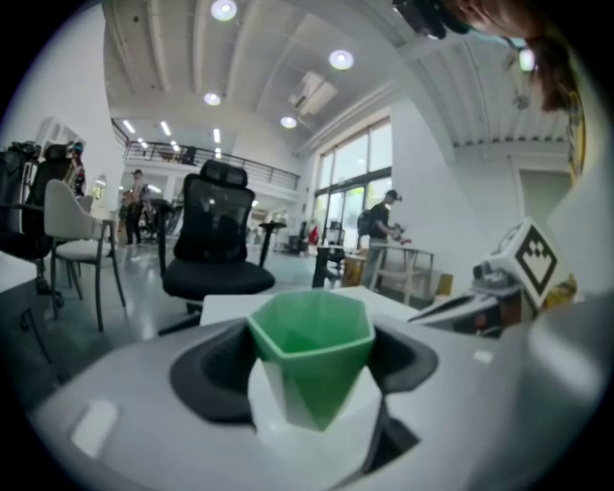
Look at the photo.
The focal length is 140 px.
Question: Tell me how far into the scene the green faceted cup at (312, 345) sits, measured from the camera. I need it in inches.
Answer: 4.5 in

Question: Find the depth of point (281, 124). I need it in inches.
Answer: 208.1 in

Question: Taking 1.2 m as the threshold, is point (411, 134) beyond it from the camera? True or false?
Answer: True

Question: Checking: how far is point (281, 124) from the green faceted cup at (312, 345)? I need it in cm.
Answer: 759.8 cm

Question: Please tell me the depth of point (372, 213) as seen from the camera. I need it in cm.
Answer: 204.8 cm

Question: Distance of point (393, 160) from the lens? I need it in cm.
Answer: 266.8 cm

